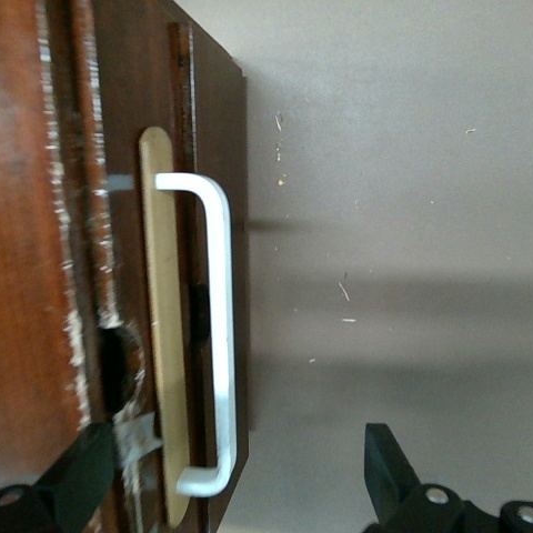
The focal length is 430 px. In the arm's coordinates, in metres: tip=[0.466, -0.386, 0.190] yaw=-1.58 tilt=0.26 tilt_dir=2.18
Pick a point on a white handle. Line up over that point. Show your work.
White handle: at (198, 482)
Spot straight below the gripper: (305, 290)
Error right in the image ≈ -0.034 m
Error up in the image ≈ -0.057 m
Image right, in the arm's axes = (cos(yaw), sin(yaw)) = (cos(-1.58), sin(-1.58)) = (-0.009, -1.000)
Image up, in the arm's axes = (-sin(yaw), cos(yaw)) = (1.000, -0.009)
Move = error right × image right + error up × image up = -0.034 × (-0.009, -1.000) + (-0.057) × (1.000, -0.009) = (-0.057, 0.035) m
Target = tip + move = (0.466, -0.386) + (-0.057, 0.035) = (0.409, -0.351) m
Distance to move = √((-0.057)² + 0.035²) = 0.067 m
Lined up before moving (within 0.02 m)? 0.067 ≥ 0.02, so no
